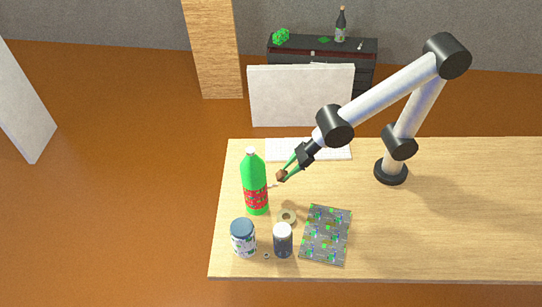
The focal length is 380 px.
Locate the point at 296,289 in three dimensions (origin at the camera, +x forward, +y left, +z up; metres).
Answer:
(2.064, -0.141, -0.741)

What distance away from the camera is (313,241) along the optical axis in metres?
1.313

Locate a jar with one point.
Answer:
[243, 237]

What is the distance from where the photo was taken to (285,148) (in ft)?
5.314

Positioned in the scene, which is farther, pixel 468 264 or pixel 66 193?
pixel 66 193

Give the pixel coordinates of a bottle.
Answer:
[254,183]

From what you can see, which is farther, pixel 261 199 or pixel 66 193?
pixel 66 193

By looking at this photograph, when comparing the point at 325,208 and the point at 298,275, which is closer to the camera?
the point at 298,275

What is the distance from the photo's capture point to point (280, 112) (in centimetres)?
284.2

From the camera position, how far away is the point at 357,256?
127.8 centimetres

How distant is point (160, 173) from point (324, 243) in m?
1.691

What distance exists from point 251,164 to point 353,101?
0.381 meters

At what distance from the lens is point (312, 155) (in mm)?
1296

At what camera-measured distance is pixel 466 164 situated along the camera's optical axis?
1.532 meters

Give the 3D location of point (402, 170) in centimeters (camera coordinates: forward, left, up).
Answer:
(147.9, -51.4, -6.6)

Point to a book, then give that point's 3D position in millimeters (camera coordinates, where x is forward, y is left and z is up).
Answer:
(325, 235), at (1328, -192, -286)

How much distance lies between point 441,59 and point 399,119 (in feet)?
0.915

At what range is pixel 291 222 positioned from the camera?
136.0cm

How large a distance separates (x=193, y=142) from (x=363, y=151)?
1.609 metres

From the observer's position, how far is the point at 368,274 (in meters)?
1.233
